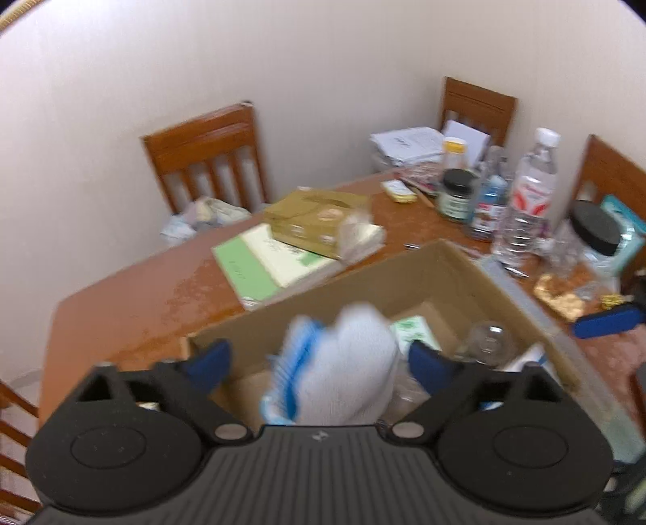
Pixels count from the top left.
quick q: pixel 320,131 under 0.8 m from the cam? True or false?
False
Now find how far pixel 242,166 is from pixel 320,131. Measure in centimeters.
34.6 cm
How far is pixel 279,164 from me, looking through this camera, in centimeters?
112.1 cm
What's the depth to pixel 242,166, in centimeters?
101.0 cm
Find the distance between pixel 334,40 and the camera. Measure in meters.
0.875 m
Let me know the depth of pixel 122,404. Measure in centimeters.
6.2 cm
